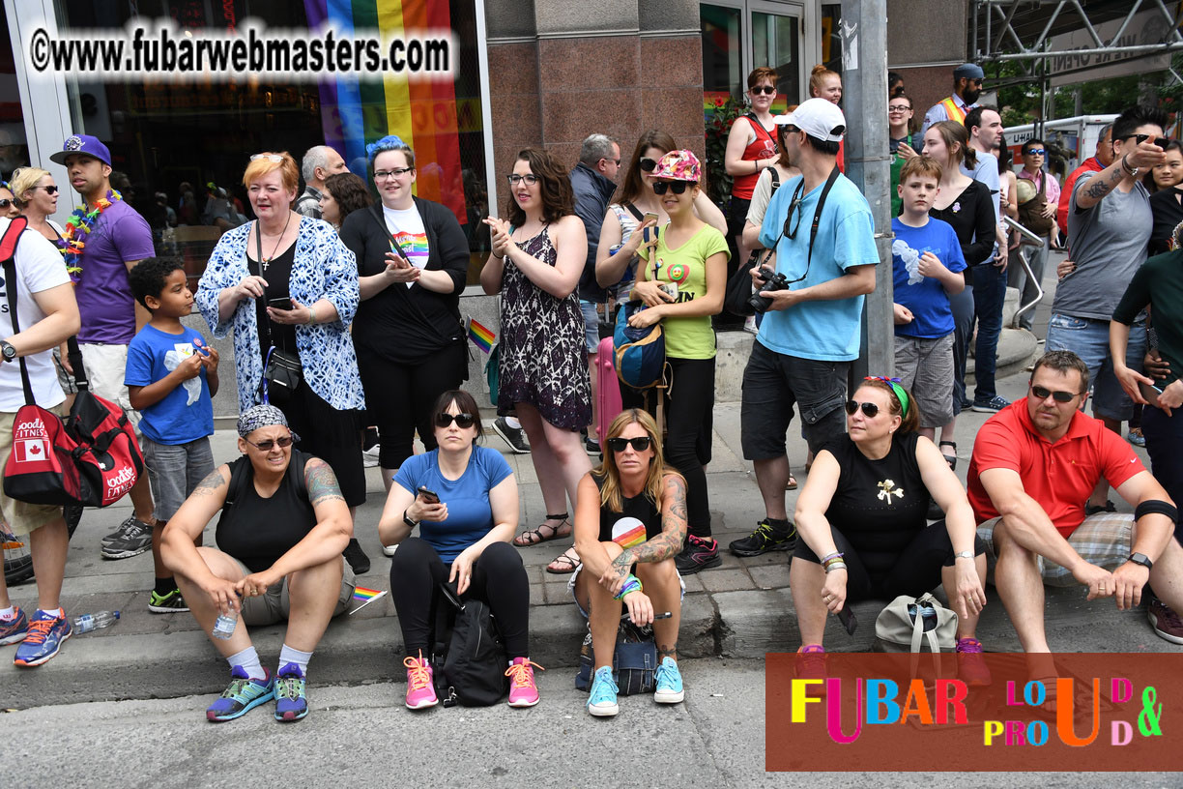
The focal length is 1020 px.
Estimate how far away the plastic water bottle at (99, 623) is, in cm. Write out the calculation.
Endpoints: (72, 626), (120, 615)
Physical size ≈ 20.9 cm
Size in the image = √((120 - 72)² + (626 - 615)²) = 49 px
Depth = focal length × physical size / size in the image = 1020 × 20.9 / 49 = 435.1 cm
